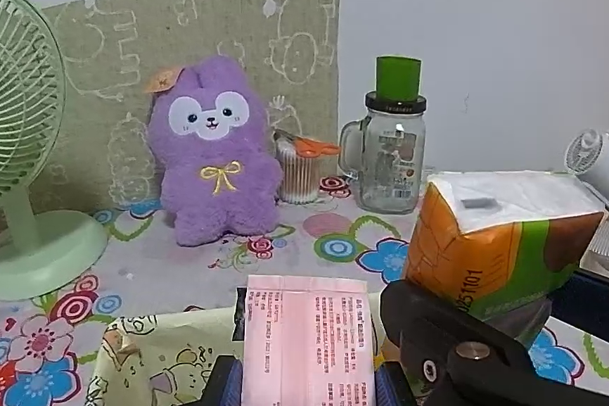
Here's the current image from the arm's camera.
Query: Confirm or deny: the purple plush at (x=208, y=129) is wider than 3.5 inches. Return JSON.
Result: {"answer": true}
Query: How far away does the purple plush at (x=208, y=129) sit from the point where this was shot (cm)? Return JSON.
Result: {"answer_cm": 44.4}
